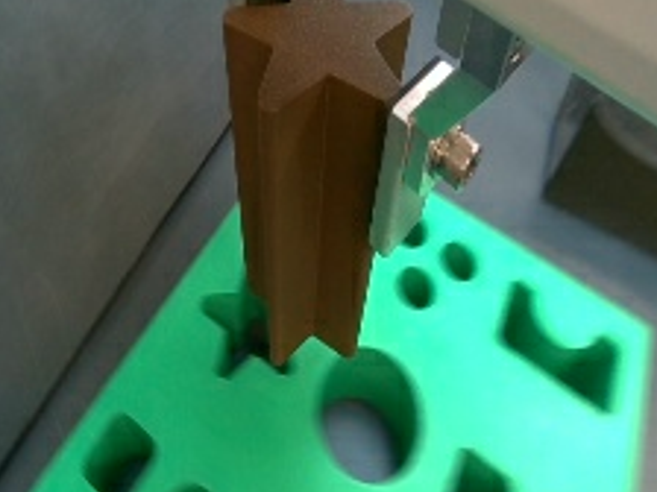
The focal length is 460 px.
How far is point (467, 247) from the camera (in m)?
0.278
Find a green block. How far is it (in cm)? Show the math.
Position in the image: (508, 396)
Endpoints: (92, 411), (643, 411)
Size in the image = 643 - 92 = 551 px
Real size ≈ 27.9 cm
Distance = focal length · real size / size in the image = 460 · 27.9 / 551 = 23.3 cm
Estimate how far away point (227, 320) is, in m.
0.266
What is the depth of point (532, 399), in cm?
23.5
